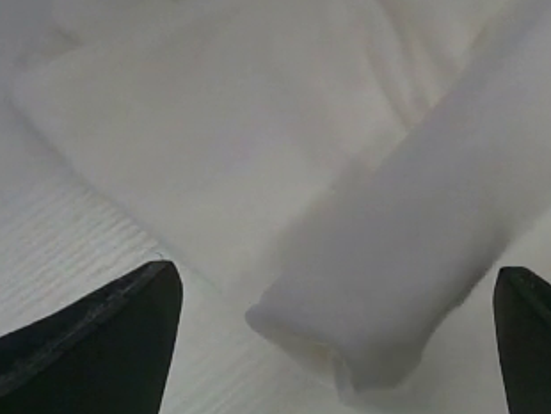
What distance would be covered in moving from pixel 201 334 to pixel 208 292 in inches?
0.57

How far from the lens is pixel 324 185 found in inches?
9.19

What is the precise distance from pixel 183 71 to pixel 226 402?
11.2 cm

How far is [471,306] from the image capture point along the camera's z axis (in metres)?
0.23

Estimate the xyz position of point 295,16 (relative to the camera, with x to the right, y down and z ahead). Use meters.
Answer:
(0.007, -0.064, 0.234)

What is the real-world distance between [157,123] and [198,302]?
0.201ft

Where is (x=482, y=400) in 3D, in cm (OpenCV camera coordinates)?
(6.9, 6.4, 22.5)

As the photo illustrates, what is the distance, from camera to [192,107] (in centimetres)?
23.7

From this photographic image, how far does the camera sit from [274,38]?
235 millimetres

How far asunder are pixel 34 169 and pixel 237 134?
0.07m

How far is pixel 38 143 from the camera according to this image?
23.9cm

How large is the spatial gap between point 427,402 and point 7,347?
159 mm

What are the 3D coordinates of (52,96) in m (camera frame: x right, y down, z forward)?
(-0.073, -0.036, 0.239)

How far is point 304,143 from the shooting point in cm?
23.4

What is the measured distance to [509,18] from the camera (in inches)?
8.68

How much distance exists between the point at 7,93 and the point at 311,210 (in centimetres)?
10.8

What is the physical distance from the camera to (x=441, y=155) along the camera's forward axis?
0.22 meters

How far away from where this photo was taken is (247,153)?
0.773 ft
